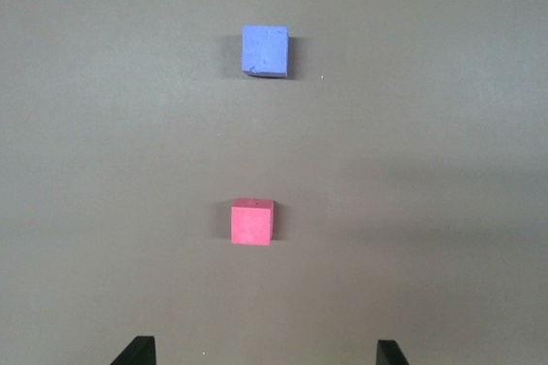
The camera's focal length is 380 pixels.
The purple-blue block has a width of 6.1 cm.
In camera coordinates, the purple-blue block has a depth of 50.5 cm.
